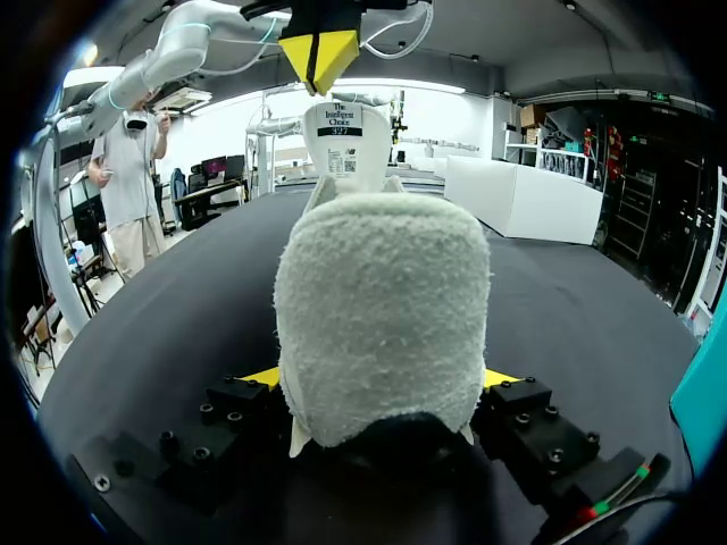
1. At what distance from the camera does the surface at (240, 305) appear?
~0.20 m
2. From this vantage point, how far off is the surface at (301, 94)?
~3.38 m
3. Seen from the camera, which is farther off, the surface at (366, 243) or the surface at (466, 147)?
the surface at (466, 147)
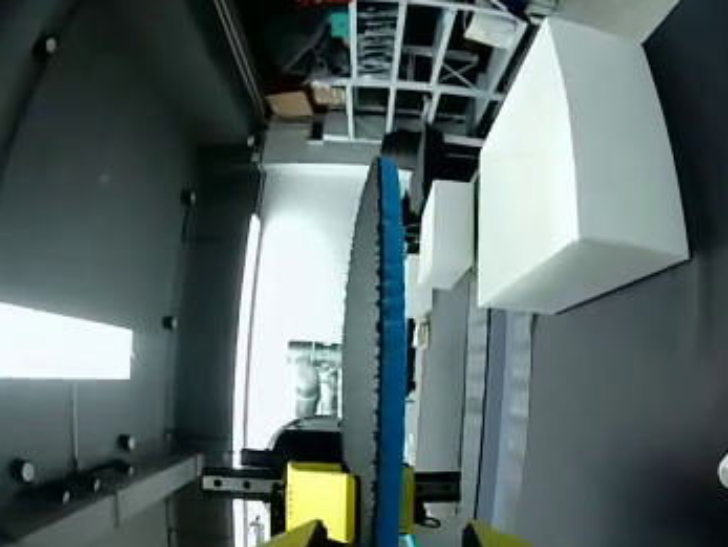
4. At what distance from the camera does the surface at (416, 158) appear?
~4.17 m
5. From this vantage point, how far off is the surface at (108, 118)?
~3.15 m
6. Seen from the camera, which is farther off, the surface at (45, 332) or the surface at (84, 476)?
the surface at (84, 476)
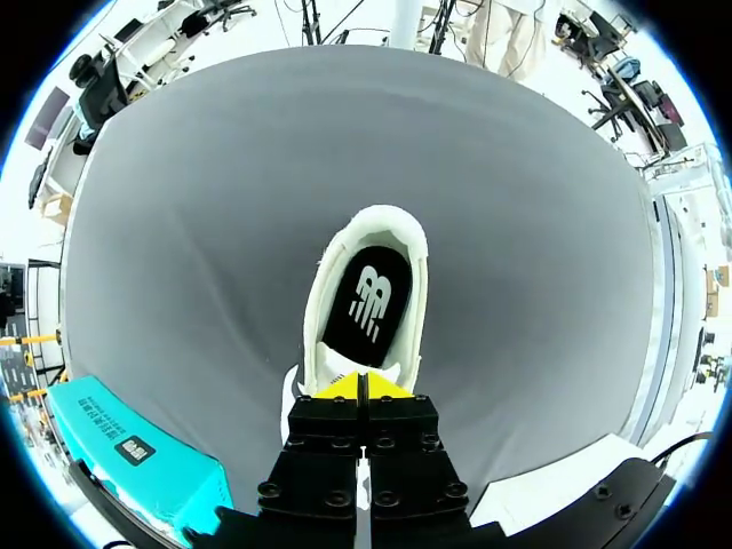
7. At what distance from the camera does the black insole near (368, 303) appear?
~0.20 m
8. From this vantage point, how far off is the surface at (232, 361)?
~0.24 m
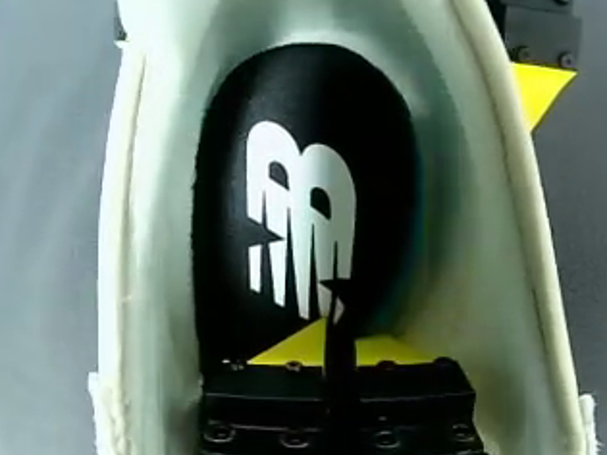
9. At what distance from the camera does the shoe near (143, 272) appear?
~0.07 m
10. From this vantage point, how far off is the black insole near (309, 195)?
~0.10 m
